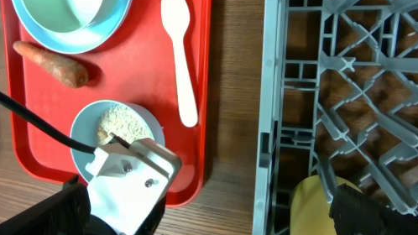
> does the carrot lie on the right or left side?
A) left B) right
A)
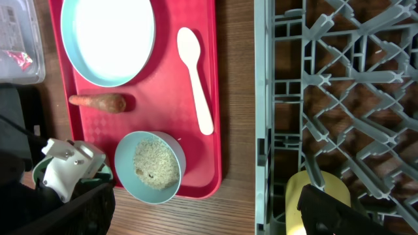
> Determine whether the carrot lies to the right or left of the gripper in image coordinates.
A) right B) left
B)
